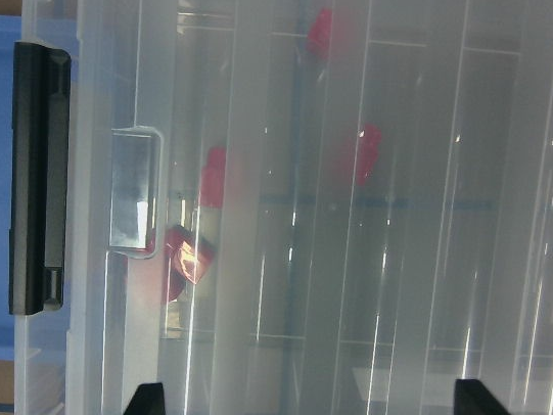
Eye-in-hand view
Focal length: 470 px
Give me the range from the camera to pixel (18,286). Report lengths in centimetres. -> I'd estimate 31cm.
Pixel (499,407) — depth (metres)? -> 0.12m, roughly.
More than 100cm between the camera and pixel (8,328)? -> nope
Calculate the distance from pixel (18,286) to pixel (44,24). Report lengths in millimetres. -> ~172mm
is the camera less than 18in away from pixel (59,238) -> yep
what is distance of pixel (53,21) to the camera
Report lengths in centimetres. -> I'd estimate 32cm.
